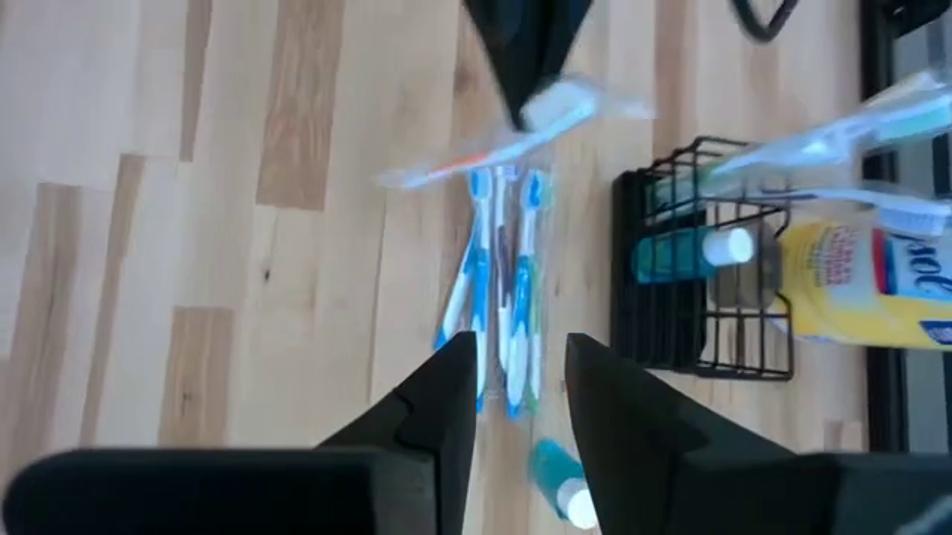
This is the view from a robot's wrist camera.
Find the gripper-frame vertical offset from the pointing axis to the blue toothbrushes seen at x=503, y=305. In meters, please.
Move 0.093 meters down.
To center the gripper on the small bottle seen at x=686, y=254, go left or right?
Going by the photo, right.
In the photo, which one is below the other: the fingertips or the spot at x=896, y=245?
In the photo, the fingertips are below the spot at x=896, y=245.
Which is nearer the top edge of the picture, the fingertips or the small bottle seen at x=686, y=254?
The small bottle seen at x=686, y=254 is closer to the top edge than the fingertips.
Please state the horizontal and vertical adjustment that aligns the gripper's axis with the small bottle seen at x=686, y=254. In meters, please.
The gripper should go 0.134 meters right and 0.052 meters down.
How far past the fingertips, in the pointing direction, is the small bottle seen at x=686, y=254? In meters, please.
0.219 meters.
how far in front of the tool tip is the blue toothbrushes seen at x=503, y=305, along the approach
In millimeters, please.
Around 226 millimeters to go.
